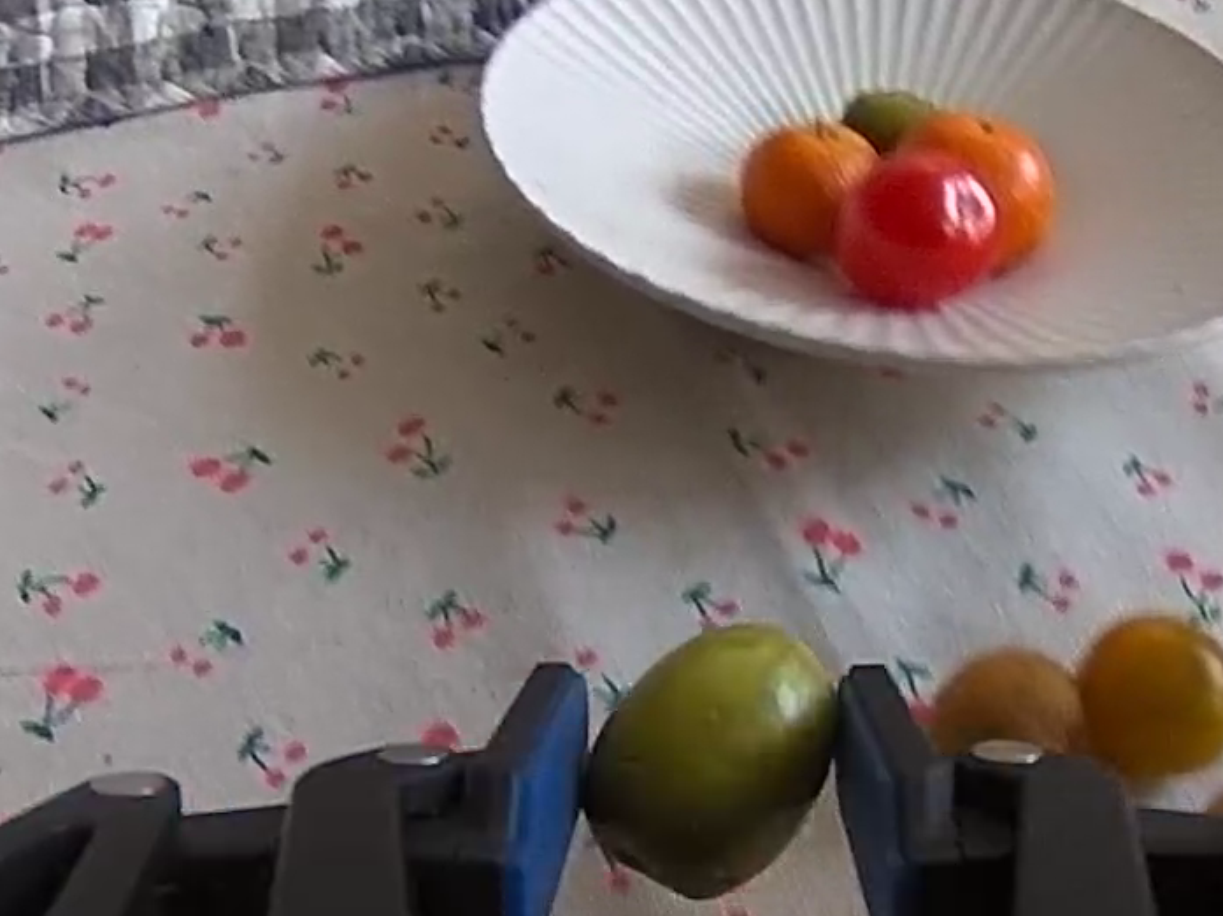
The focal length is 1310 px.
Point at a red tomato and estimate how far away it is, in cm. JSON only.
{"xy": [920, 234], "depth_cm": 28.0}
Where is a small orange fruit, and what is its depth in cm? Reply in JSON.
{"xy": [802, 171], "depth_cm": 31.2}
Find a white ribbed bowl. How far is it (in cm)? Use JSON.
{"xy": [627, 99], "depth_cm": 34.8}
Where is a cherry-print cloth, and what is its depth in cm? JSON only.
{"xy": [218, 448], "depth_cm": 27.2}
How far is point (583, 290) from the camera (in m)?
0.32
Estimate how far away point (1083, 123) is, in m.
0.36
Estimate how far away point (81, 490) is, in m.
0.26
